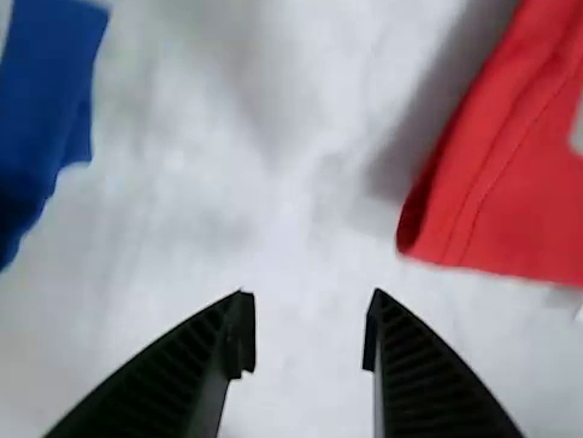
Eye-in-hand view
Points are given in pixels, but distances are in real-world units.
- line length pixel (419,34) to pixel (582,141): 5.3 cm
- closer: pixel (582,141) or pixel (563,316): pixel (582,141)
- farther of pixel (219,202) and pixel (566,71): pixel (219,202)
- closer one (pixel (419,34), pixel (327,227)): pixel (419,34)
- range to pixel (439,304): 17.9 cm
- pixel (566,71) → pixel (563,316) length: 9.2 cm
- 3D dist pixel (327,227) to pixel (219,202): 3.2 cm
